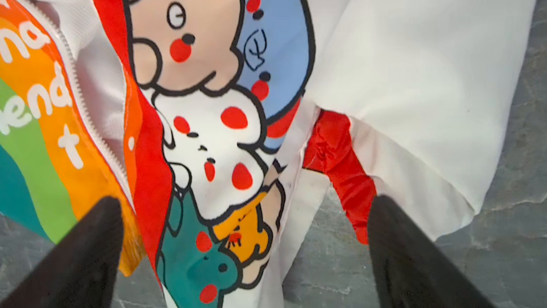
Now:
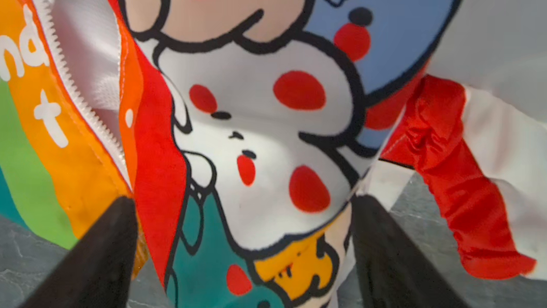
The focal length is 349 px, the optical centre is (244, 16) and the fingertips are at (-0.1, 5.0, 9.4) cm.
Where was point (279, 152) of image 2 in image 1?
[226, 156]
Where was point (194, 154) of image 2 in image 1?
[177, 164]
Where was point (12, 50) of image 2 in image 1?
[44, 95]
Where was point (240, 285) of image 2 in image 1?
[205, 244]
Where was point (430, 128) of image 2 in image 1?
[325, 142]
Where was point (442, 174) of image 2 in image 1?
[336, 173]
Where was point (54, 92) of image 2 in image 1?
[74, 126]
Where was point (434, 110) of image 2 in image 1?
[327, 130]
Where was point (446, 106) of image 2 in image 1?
[334, 127]
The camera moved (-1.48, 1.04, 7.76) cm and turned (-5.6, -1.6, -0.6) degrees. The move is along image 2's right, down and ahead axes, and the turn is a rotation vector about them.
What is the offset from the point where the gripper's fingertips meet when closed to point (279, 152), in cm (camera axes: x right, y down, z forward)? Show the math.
Same point in image 1: (226, 156)
Lens distortion: small
With the camera's turn undone = (226, 156) rotated by (5.6, 1.6, 0.6) degrees = (235, 118)
Disparity in x = 235 − 279 = -44 px
Pixels from centre = 235 − 244 = -9 px
Depth = (focal length × move right − pixels from centre × move ahead) ÷ disparity = (349 × (-1.48) − (-9) × 7.76) ÷ (-44) = (-516.52 − (-69.84)) ÷ (-44) = -446.68 ÷ (-44) = 10.2 cm
Right of the camera ≈ 1.0 cm
Down from the camera ≈ 3.7 cm
Offset = (right, down, depth) − fingertips = (1.0, 3.7, 10.2) − (-0.1, 5.0, 9.4) = (1.1, -1.3, 0.8) cm
Would closing now pinch that exact spot? maybe
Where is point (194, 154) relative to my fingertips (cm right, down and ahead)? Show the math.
Same point in image 1: (177, 164)
Lens distortion: small, but non-square pixels can throw off triangulation
Depth ≈ 13.3 cm
Right of the camera ≈ -1.9 cm
Down from the camera ≈ 4.9 cm
Offset = (right, down, depth) − fingertips = (-1.9, 4.9, 13.3) − (-0.1, 5.0, 9.4) = (-1.8, -0.1, 3.9) cm
Would closing now pinch that exact spot? no
